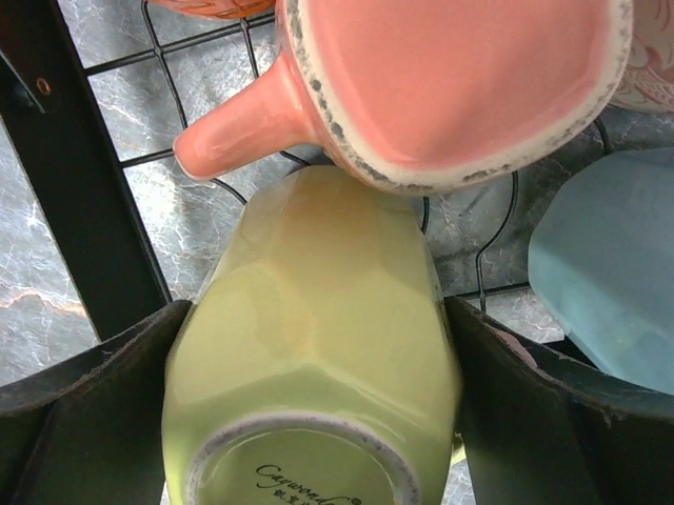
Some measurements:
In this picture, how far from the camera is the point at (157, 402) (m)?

0.084

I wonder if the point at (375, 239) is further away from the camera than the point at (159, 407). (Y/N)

Y

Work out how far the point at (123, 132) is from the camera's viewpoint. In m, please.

0.205

